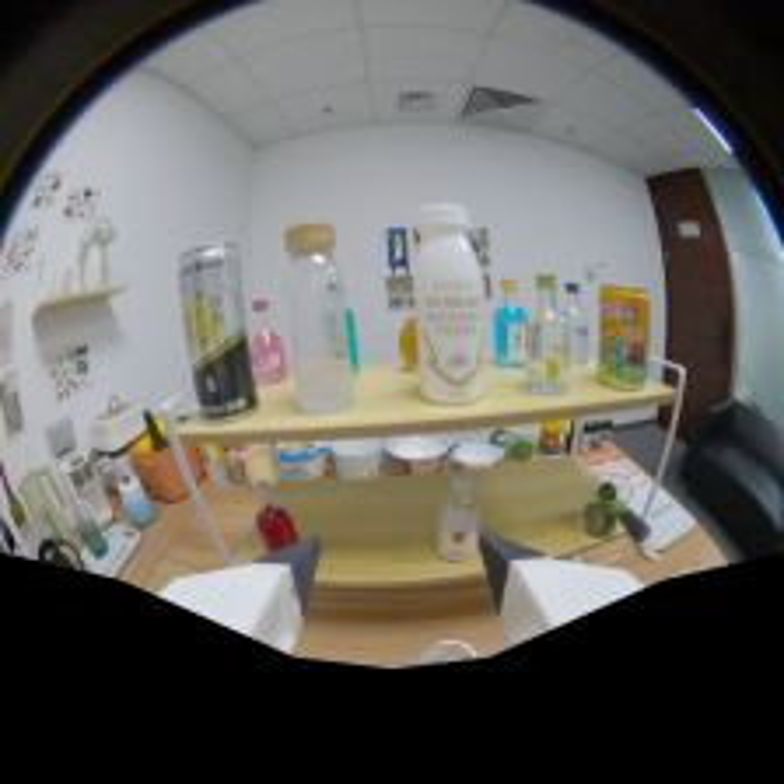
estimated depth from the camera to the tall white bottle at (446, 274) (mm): 197
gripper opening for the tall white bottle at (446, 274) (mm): 45
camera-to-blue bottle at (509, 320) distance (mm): 305
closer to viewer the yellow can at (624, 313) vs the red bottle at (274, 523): yellow can
